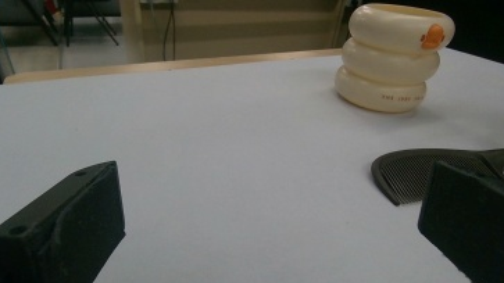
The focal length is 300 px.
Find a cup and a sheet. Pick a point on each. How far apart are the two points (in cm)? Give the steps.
Cup: pixel (393, 58), depth: about 30.3 cm
Sheet: pixel (271, 229), depth: about 18.5 cm
Difference in the image plane: about 20.1 cm
Depth difference = 30.3 - 18.5 = 11.8 cm
Straight-line distance = sqrt(difference in the image plane^2 + depth difference^2) = sqrt(20.1^2 + 11.8^2) = 23.3 cm
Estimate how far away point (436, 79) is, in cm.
45.8
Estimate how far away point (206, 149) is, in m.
0.254
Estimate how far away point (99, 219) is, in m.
0.077
